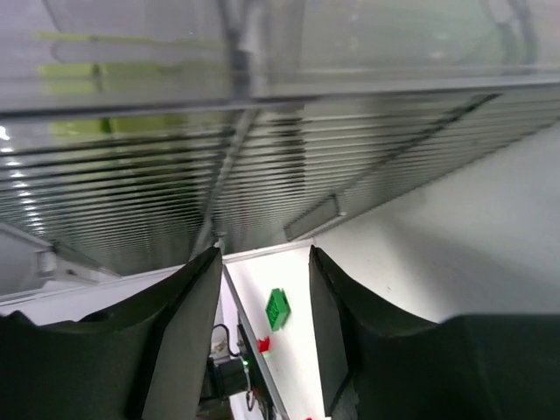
distance from camera to the point at (355, 248) (cm)?
Answer: 24.0
Which one is less deep in the scene, the point at (261, 319) or the point at (167, 334)?
Answer: point at (167, 334)
Give me the depth of the point at (247, 326). Report lengths in cm.
Answer: 67.7
